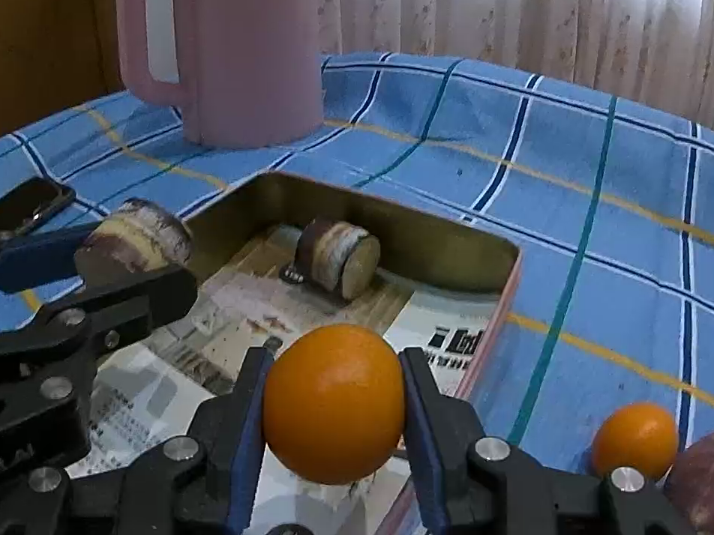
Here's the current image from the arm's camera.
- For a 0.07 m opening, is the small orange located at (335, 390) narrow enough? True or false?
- True.
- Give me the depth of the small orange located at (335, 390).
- The estimated depth of the small orange located at (335, 390) from the camera is 0.094 m.
